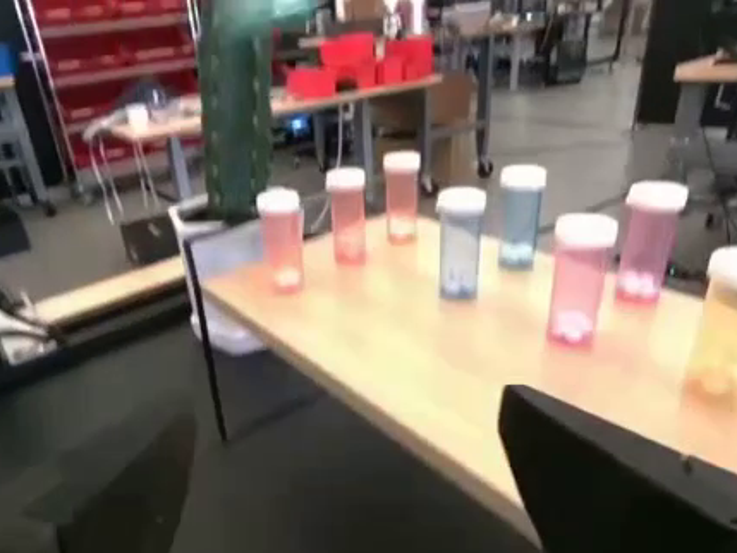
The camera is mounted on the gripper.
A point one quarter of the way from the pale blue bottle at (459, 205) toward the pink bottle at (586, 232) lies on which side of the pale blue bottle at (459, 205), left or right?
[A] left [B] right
B

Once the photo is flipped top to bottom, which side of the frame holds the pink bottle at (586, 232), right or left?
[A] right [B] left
A

